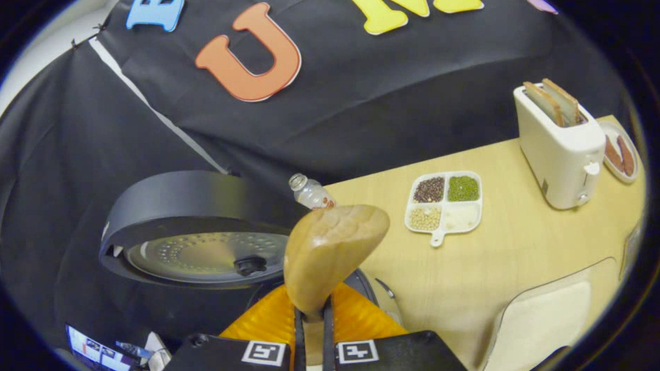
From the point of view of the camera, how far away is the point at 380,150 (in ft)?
2.136

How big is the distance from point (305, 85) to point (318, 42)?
13.9cm

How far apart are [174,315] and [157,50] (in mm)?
1152

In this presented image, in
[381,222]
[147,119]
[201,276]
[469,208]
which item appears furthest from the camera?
[147,119]

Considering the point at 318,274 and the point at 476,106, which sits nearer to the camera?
the point at 318,274

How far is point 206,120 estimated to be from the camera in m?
0.572

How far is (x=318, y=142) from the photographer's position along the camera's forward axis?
0.654 m

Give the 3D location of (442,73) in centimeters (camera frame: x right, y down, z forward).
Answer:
(29.3, -31.9, 45.3)

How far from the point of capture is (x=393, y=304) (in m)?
0.336

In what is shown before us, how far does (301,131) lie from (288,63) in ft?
0.752

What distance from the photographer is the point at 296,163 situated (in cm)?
71.1

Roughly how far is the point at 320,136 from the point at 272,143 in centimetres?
15.2

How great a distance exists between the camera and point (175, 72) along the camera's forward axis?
458mm

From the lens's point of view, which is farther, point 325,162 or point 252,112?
point 325,162

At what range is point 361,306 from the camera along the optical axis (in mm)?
101

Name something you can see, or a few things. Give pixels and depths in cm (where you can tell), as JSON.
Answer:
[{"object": "spoon", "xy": [334, 254], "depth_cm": 7.8}, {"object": "white toaster", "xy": [558, 145]}, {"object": "lid", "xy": [201, 229]}, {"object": "small bottle", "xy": [311, 192], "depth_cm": 45.3}, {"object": "pale mat", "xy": [540, 327]}]

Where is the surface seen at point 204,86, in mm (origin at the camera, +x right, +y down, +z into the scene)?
(-358, -335, 525)

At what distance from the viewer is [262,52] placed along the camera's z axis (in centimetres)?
48.4
